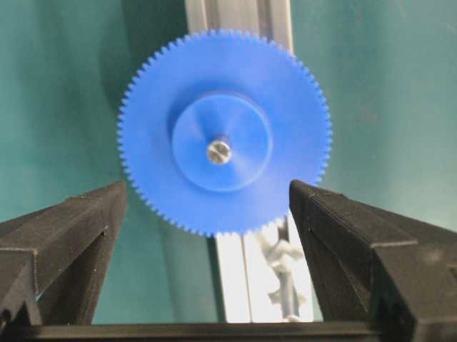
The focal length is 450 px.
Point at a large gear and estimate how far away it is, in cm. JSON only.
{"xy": [224, 117], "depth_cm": 22.3}
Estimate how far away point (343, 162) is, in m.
0.311
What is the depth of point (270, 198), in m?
0.241
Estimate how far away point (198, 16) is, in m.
0.239
